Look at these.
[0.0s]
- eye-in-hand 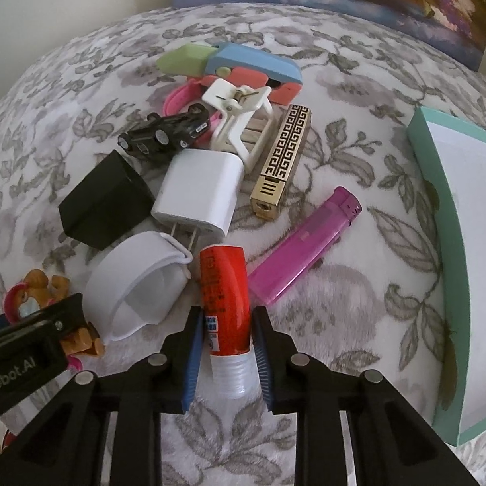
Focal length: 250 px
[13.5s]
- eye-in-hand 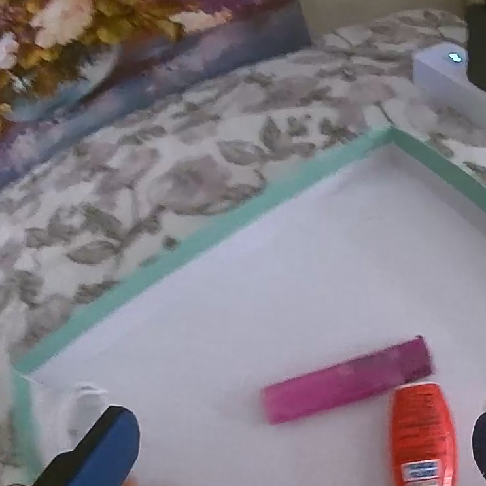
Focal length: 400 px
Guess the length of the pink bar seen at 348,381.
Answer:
8.1 centimeters
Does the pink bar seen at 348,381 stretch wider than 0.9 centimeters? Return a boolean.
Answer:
true
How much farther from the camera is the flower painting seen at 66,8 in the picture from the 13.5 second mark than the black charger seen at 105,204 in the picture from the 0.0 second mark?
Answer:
17.1 centimeters
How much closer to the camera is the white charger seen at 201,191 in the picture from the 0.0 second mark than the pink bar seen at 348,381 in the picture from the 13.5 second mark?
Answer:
5.6 centimeters
